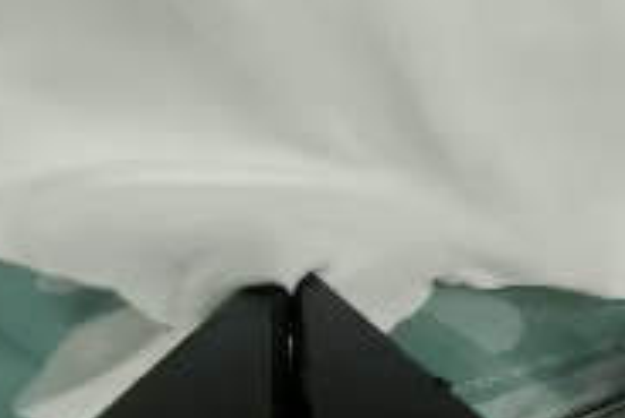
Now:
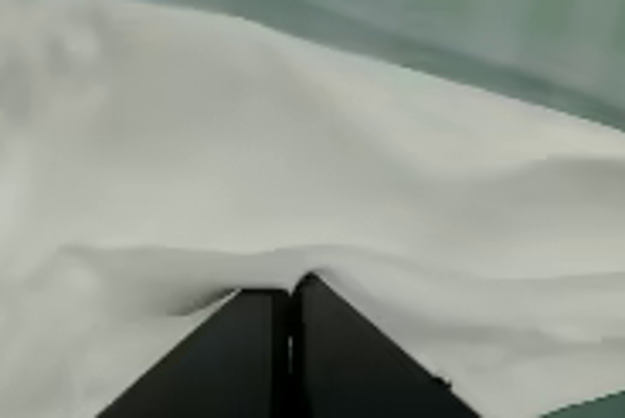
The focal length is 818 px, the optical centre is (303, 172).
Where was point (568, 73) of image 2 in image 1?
out of view
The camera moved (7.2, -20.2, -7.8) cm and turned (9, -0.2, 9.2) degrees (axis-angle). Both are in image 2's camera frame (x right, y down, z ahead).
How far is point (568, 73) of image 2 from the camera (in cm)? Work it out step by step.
Match in image 1: out of view, so can't triangulate
Estimated depth ≈ 37.4 cm
